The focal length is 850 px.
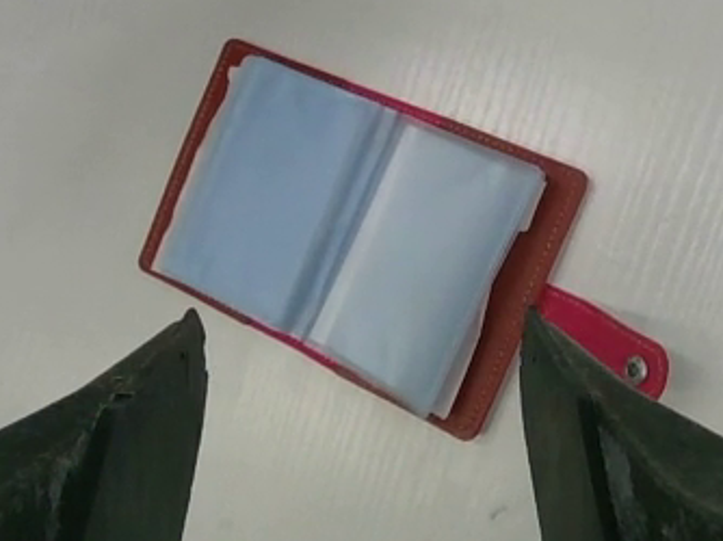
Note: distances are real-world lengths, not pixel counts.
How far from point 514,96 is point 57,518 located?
254 mm

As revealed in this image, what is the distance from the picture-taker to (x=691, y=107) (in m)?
0.28

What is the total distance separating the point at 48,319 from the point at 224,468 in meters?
0.11

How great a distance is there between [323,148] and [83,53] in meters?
0.14

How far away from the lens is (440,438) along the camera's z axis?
315 millimetres

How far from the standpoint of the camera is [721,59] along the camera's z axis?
0.28 m

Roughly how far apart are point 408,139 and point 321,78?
0.05m

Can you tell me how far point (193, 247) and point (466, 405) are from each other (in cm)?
12.7

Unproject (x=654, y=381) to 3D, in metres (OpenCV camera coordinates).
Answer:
(0.093, 0.035, 0.266)

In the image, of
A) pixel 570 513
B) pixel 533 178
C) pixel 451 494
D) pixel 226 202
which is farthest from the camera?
pixel 226 202

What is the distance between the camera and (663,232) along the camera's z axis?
11.29 inches

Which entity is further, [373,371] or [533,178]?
[373,371]

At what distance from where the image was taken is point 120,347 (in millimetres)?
369

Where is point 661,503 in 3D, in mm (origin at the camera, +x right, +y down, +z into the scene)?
(26, 20, 74)

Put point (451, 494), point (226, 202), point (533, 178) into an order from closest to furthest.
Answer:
point (533, 178)
point (451, 494)
point (226, 202)

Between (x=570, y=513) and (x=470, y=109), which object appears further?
(x=470, y=109)

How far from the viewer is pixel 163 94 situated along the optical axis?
36.6 cm

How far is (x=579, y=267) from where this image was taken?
0.30 m

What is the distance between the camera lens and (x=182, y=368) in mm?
133

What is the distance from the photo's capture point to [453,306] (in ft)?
0.98

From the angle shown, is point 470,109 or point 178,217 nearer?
point 470,109

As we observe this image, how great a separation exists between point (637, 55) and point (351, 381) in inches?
6.27

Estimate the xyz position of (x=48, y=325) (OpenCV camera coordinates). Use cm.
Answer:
(-13.8, 2.4, 38.3)
